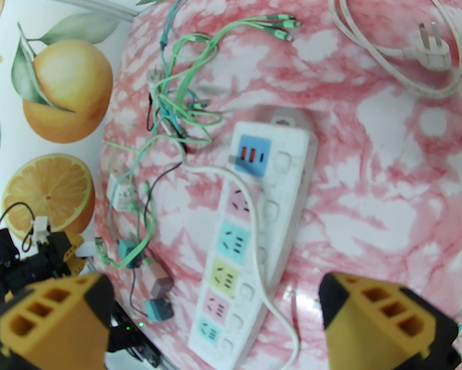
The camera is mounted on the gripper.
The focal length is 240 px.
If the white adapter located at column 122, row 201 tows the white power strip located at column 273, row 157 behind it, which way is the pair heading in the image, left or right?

left

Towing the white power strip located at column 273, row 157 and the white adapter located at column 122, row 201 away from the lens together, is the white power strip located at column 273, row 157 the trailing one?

yes

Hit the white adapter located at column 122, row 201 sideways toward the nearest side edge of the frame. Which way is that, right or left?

left

